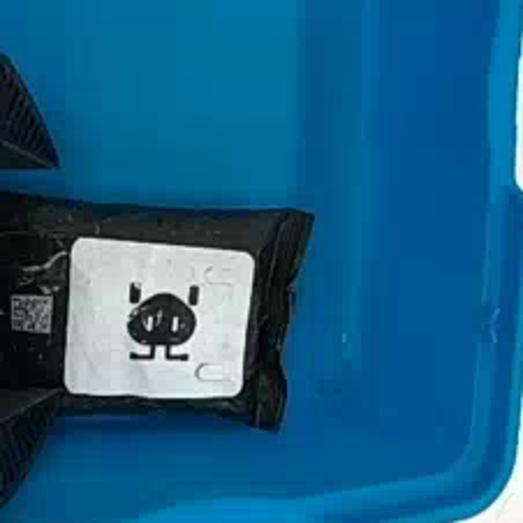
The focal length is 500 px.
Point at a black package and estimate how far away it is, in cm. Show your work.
Location: (119, 304)
Endpoints: (87, 410), (108, 208)
Size in the image = sqrt((108 - 87)^2 + (410 - 208)^2) = 203 px
True size ≈ 7.1 cm
Distance from the camera = focal length * true size / size in the image = 500 * 7.1 / 203 = 17.5 cm
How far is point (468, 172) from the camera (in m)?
0.192
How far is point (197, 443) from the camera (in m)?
0.193
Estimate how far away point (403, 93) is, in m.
0.216
